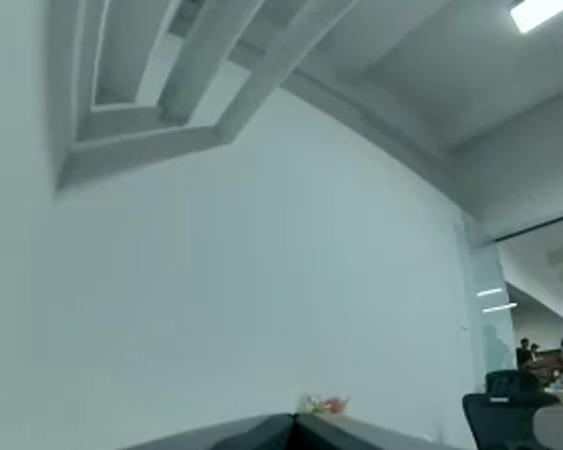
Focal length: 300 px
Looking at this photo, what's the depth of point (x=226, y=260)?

96.2 cm

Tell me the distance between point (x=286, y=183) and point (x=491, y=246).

239.2 cm

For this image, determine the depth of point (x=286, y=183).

125.5 cm

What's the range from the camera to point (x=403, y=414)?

119.4 cm

